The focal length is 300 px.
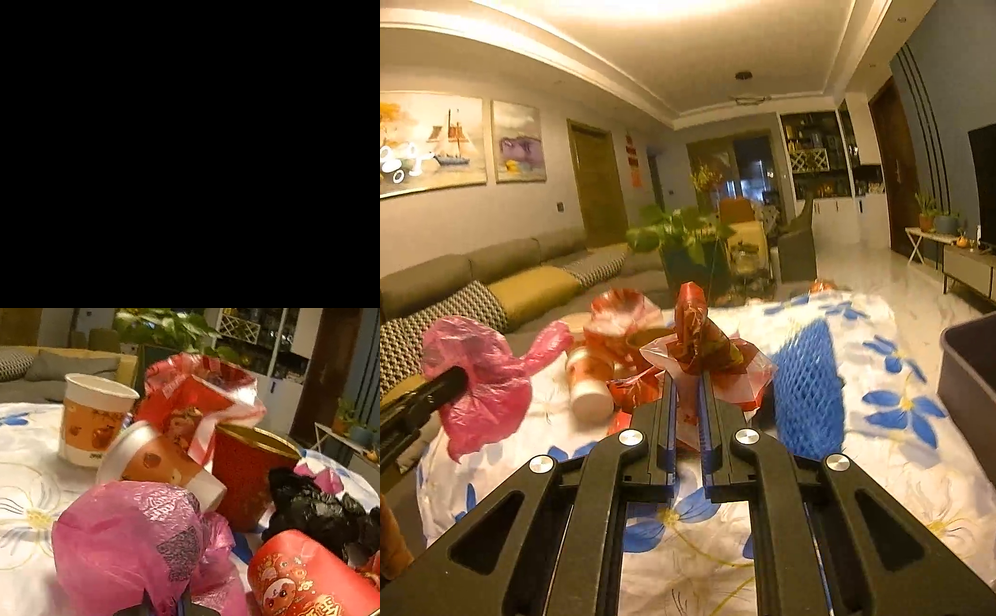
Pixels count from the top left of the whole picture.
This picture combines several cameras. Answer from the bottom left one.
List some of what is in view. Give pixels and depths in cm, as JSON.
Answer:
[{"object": "upright pink bag", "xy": [131, 538], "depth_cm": 10.2}]

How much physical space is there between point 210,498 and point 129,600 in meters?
0.111

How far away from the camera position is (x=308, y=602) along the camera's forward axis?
12.7 cm

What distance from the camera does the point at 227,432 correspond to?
9.31 inches

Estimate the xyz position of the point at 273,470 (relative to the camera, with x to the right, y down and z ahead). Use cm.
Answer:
(6.7, 0.6, 22.9)

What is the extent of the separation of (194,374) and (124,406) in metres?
0.067

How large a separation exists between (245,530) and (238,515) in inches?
0.76

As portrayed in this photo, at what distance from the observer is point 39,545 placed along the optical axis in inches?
6.50

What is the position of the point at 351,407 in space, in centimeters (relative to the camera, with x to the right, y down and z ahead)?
(181.6, -68.9, 294.3)

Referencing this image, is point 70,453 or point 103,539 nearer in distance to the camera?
point 103,539

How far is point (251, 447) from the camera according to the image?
0.742 feet

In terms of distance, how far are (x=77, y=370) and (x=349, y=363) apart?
120.57 inches

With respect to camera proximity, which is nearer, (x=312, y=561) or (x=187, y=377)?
(x=312, y=561)

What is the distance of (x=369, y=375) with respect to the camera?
2.671m

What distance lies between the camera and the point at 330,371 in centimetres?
357.4

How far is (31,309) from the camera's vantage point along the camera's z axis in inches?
101.54

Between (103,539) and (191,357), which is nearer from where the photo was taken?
(103,539)

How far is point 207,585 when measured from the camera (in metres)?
0.114
